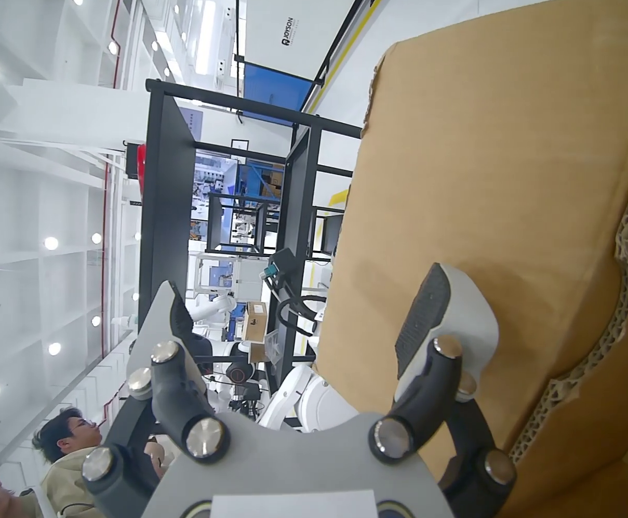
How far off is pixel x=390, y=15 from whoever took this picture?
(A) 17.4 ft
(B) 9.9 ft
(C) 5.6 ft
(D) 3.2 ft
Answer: (C) 5.6 ft
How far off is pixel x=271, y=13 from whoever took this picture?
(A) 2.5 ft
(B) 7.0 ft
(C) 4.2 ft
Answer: (B) 7.0 ft
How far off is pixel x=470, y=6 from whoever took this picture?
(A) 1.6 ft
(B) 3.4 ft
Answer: (B) 3.4 ft
